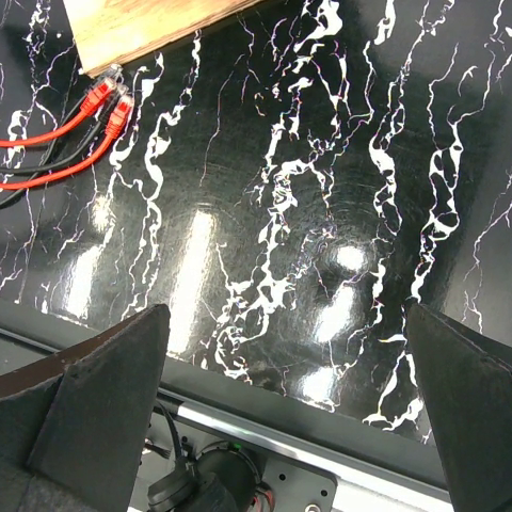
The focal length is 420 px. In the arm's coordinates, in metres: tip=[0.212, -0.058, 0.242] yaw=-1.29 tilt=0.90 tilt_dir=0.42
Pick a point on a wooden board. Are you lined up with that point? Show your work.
Wooden board: pixel (113, 31)
Going straight down, the gripper lands at: (336, 286)
Error right in the picture ≈ -0.217 m
Error up in the picture ≈ 0.255 m
Picture right, in the arm's axes = (cos(yaw), sin(yaw)) = (cos(-1.29), sin(-1.29)) = (0.277, -0.961)
Picture up, in the arm's axes = (-sin(yaw), cos(yaw)) = (0.961, 0.277)
Move = error right · picture right + error up · picture up = -0.217 · (0.277, -0.961) + 0.255 · (0.961, 0.277) = (0.185, 0.279) m
New position = tip + move = (0.212, -0.058) + (0.185, 0.279) = (0.397, 0.221) m
Distance to move = √(0.185² + 0.279²) = 0.335 m
Lined up (within 0.02 m)? 0.335 ≥ 0.02, so no
